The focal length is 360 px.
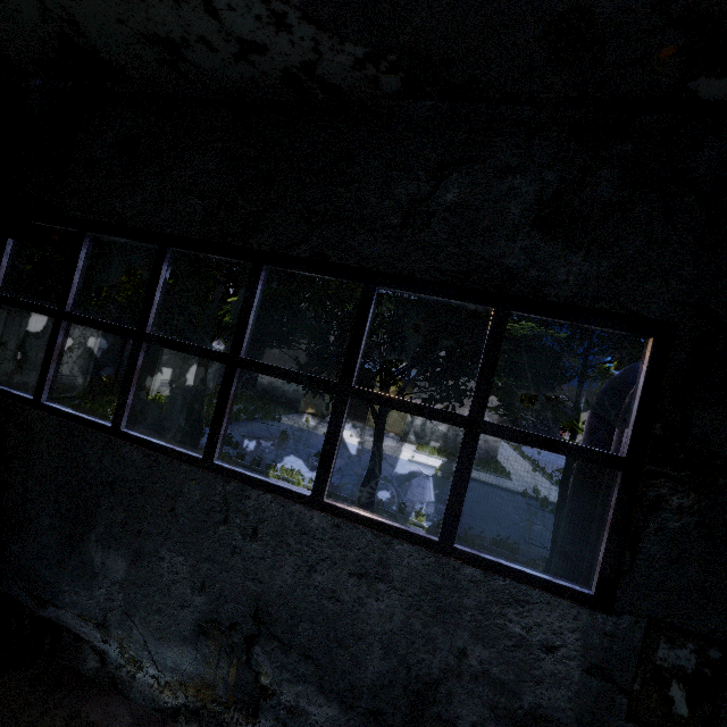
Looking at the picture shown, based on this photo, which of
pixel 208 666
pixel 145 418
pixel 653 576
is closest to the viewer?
pixel 653 576

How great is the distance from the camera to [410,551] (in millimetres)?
3395

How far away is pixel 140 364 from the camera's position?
14.3ft

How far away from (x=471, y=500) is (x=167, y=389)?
17305 mm

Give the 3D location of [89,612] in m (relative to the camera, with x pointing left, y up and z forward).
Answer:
(3.13, -2.85, 4.15)

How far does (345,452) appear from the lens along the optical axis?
18328mm

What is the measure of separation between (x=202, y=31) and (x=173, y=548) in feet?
17.4

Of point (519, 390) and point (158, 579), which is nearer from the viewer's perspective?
point (158, 579)

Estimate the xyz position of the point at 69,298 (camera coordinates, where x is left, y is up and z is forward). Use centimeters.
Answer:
(376, 84, 466)

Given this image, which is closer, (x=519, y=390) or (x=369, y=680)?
(x=369, y=680)

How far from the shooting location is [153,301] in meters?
4.34

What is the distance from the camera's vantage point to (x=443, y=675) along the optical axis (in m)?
3.25

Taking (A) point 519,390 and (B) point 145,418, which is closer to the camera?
(A) point 519,390

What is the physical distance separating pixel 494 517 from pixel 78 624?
13.0 meters

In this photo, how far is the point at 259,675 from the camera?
143 inches

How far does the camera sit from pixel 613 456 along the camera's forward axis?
3113 millimetres

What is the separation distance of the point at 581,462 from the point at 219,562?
15.2 feet

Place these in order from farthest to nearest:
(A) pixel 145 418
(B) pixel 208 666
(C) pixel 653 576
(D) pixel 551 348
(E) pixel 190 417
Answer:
(A) pixel 145 418
(E) pixel 190 417
(D) pixel 551 348
(B) pixel 208 666
(C) pixel 653 576

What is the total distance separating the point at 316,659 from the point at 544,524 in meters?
13.9

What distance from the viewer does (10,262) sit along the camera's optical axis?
506 cm

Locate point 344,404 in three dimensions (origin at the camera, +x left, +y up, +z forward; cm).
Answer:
(19, -42, 370)

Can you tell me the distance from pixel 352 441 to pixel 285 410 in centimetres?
643

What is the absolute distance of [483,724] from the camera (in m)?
3.14
